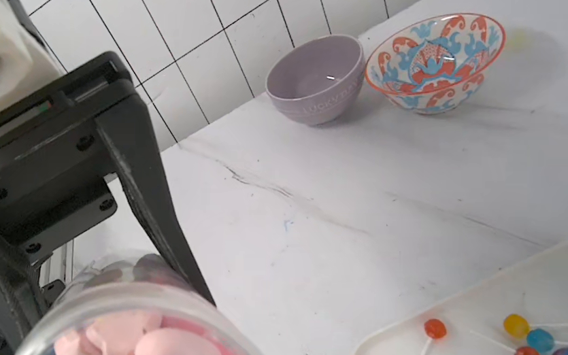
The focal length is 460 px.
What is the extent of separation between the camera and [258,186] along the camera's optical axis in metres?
0.582

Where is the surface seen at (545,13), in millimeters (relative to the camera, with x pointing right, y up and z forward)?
(263, 163, 618)

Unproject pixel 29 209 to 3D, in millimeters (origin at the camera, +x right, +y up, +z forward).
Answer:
(-109, -12, 176)

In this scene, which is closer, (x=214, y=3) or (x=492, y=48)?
(x=492, y=48)

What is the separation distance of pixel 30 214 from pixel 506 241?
387mm

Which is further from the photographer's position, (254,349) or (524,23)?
(524,23)

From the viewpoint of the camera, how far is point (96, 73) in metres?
0.177

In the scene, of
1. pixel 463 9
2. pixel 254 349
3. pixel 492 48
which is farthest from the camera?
pixel 463 9

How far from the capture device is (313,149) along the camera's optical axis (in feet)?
1.949

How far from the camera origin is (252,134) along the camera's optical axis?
2.154 ft

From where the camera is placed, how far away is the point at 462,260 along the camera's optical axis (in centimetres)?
44.2

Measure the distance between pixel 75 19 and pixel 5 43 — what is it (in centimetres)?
56.1

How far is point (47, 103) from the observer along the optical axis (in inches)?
6.52

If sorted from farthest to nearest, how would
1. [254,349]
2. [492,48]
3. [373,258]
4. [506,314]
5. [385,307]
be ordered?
[492,48]
[373,258]
[385,307]
[506,314]
[254,349]

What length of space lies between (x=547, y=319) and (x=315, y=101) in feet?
0.931

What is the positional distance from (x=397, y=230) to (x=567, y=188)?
12.6 centimetres

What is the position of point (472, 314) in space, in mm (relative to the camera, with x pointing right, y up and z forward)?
(134, -99, 405)

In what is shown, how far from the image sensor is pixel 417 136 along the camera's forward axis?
0.555m

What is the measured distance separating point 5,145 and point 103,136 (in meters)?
0.038

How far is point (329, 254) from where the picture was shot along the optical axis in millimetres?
485

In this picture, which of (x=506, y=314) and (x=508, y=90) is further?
(x=508, y=90)

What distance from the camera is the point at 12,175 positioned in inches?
6.10

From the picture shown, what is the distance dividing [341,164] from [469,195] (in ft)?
0.427
